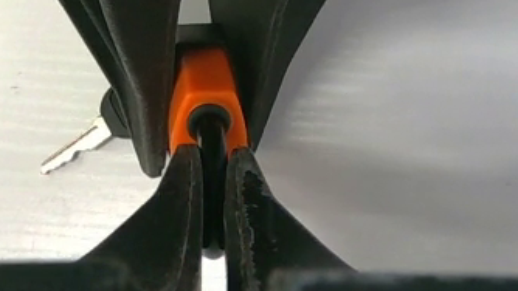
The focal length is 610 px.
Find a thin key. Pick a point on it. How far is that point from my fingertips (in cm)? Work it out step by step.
Where the fingertips would meet: pixel (216, 163), depth: about 14.9 cm
Thin key: pixel (98, 135), depth: about 22.0 cm
Ahead = object depth - fingertip depth = 22.0 - 14.9 = 7.1 cm
Right of the fingertips: about -4.3 cm
Down from the fingertips: about -0.1 cm
Straight-line distance = sqrt(ahead^2 + right^2 + down^2) = sqrt(7.1^2 + (-4.3)^2 + (-0.1)^2) = 8.3 cm
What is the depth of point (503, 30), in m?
0.194
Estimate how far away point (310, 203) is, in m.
0.197
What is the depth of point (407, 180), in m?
0.192
